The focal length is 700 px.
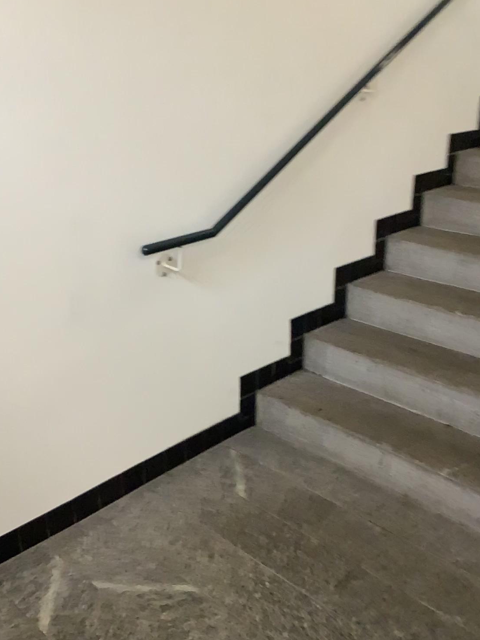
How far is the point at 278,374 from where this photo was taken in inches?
115

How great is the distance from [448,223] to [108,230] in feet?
6.00

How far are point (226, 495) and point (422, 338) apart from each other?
3.52 feet

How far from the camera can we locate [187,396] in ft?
8.55

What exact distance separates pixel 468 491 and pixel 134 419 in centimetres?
114

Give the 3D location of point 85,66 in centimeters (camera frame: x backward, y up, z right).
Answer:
(-193, 70, -43)

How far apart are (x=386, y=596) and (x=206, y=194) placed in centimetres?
139

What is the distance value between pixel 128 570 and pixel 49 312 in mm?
808

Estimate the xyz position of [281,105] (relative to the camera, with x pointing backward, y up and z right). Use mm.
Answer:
(-2566, 789, 155)

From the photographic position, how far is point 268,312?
2.82m

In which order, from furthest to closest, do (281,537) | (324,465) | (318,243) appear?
(318,243), (324,465), (281,537)

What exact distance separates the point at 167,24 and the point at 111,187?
520 mm

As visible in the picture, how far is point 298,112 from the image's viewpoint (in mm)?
2643

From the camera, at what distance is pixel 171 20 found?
2097 millimetres

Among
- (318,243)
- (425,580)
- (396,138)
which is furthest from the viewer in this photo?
(396,138)

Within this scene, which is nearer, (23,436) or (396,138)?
(23,436)

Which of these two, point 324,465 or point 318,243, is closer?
point 324,465

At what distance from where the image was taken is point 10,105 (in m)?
1.80

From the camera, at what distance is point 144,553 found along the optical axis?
2166 millimetres

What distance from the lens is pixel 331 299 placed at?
314 centimetres

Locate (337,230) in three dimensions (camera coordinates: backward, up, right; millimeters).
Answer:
(-3042, 391, 425)

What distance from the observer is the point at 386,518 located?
91.8 inches

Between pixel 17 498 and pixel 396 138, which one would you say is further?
pixel 396 138
